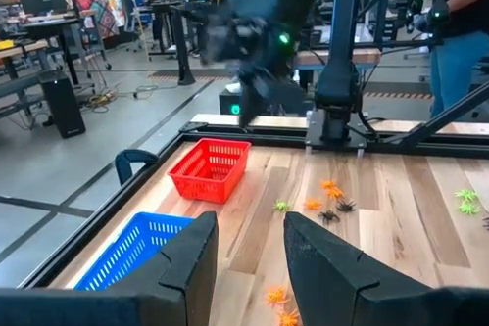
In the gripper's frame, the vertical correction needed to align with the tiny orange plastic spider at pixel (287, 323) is 228 mm down.
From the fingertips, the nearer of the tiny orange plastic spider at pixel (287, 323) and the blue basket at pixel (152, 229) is the tiny orange plastic spider.
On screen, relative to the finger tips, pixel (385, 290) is lower.
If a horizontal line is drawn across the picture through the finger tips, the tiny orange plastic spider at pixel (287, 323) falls below it.
